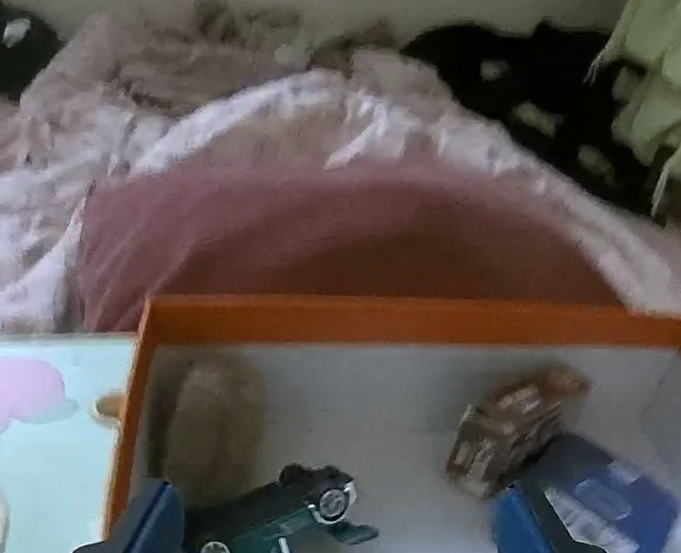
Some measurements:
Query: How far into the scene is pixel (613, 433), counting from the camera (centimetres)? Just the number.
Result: 24.2
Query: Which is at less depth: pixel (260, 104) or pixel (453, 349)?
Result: pixel (453, 349)
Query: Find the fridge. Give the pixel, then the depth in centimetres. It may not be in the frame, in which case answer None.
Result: None
